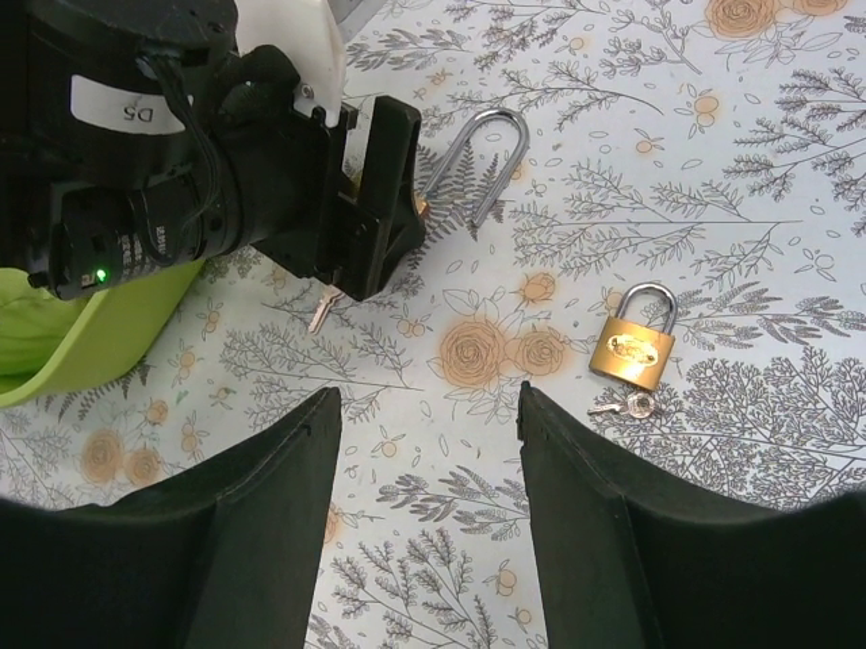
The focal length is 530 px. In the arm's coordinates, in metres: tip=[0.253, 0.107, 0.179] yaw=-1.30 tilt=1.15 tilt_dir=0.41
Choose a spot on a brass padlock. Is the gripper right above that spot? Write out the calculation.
Brass padlock: pixel (632, 352)
Going straight down, the gripper lands at: (523, 435)
Gap right in the picture ≈ 0.062 m
Gap up in the picture ≈ 0.042 m
Picture right, in the arm's axes = (cos(yaw), sin(yaw)) = (cos(-1.30), sin(-1.30)) = (0.267, -0.964)
Picture up, in the arm's axes = (-sin(yaw), cos(yaw)) = (0.964, 0.267)
Move = gap right · picture right + gap up · picture up = 0.062 · (0.267, -0.964) + 0.042 · (0.964, 0.267) = (0.057, -0.049) m
Goal = tip + move = (0.253, 0.107) + (0.057, -0.049) = (0.310, 0.058) m
Length of the move = √(0.057² + (-0.049)²) = 0.075 m
Lined up (within 0.02 m)? 0.075 ≥ 0.02, so no
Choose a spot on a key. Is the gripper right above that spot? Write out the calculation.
Key: pixel (329, 303)
Going straight down, the gripper lands at: (523, 435)
Gap right in the picture ≈ -0.127 m
Gap up in the picture ≈ 0.090 m
Picture right, in the arm's axes = (cos(yaw), sin(yaw)) = (cos(-1.30), sin(-1.30)) = (0.267, -0.964)
Picture up, in the arm's axes = (-sin(yaw), cos(yaw)) = (0.964, 0.267)
Move = gap right · picture right + gap up · picture up = -0.127 · (0.267, -0.964) + 0.090 · (0.964, 0.267) = (0.053, 0.146) m
Goal = tip + move = (0.253, 0.107) + (0.053, 0.146) = (0.306, 0.253) m
Length of the move = √(0.053² + 0.146²) = 0.155 m
Lined up (within 0.02 m)? 0.155 ≥ 0.02, so no
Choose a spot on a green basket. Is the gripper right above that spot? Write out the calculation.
Green basket: pixel (122, 321)
Going straight down, the gripper lands at: (523, 435)
Gap right in the picture ≈ -0.241 m
Gap up in the picture ≈ 0.072 m
Picture right, in the arm's axes = (cos(yaw), sin(yaw)) = (cos(-1.30), sin(-1.30)) = (0.267, -0.964)
Picture up, in the arm's axes = (-sin(yaw), cos(yaw)) = (0.964, 0.267)
Move = gap right · picture right + gap up · picture up = -0.241 · (0.267, -0.964) + 0.072 · (0.964, 0.267) = (0.005, 0.252) m
Goal = tip + move = (0.253, 0.107) + (0.005, 0.252) = (0.258, 0.359) m
Length of the move = √(0.005² + 0.252²) = 0.252 m
Lined up (within 0.02 m)? 0.252 ≥ 0.02, so no
